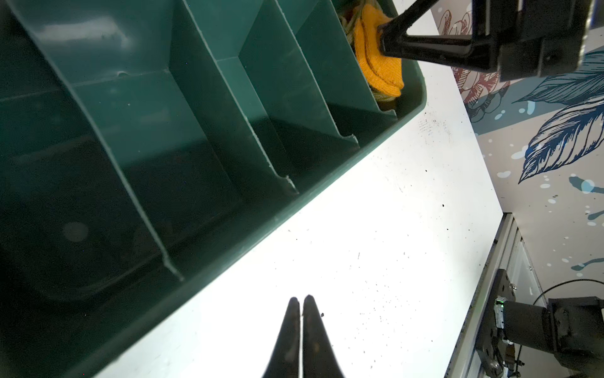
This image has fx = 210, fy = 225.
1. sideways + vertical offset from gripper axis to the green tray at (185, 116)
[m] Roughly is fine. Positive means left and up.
(0.08, 0.06)
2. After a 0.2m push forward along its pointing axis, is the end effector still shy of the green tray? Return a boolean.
false
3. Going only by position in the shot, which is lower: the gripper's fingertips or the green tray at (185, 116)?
the gripper's fingertips
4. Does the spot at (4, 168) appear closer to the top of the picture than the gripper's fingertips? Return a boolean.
true
